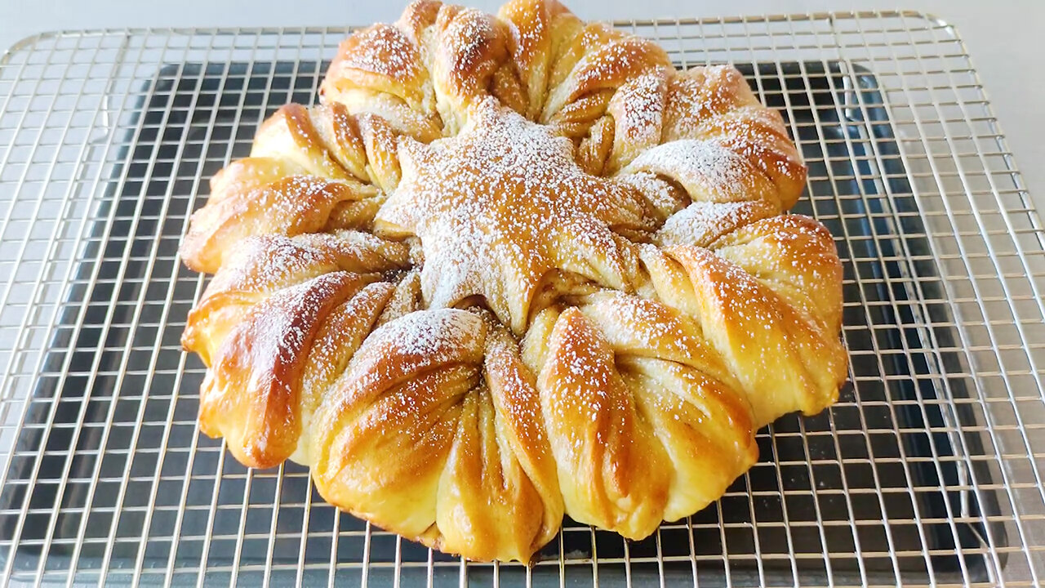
> For the braided dough arm at (441, 438), is its width over 7 inches?
no
> To pick up the star-shaped pastry at (510, 215), how wide is it across? Roughly is fine.
The width of the star-shaped pastry at (510, 215) is 4 inches.
